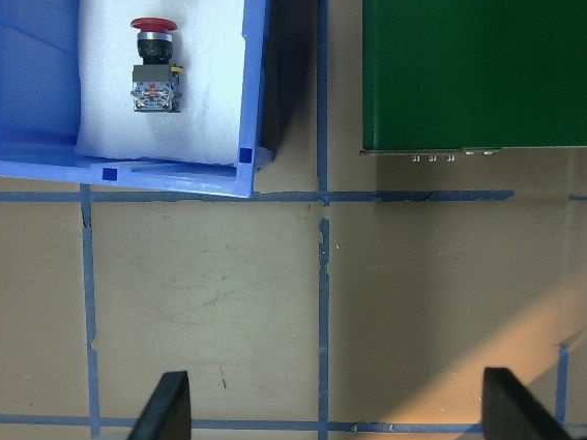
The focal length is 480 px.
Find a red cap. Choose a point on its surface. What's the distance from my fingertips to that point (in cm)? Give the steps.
Where the fingertips would meet: at (331, 381), depth ≈ 16.0 cm
Red cap: at (148, 25), depth ≈ 40.5 cm
Forward = object depth − fingertip depth = 40.5 − 16.0 = 24.5 cm
Right of the fingertips ≈ -13.6 cm
Down from the fingertips ≈ -21.2 cm
Total distance = √(forward² + right² + down²) = √(24.5² + (-13.6)² + (-21.2)²) = 35.1 cm
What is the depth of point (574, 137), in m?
0.385
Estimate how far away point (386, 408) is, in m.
0.495
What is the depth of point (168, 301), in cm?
49.5
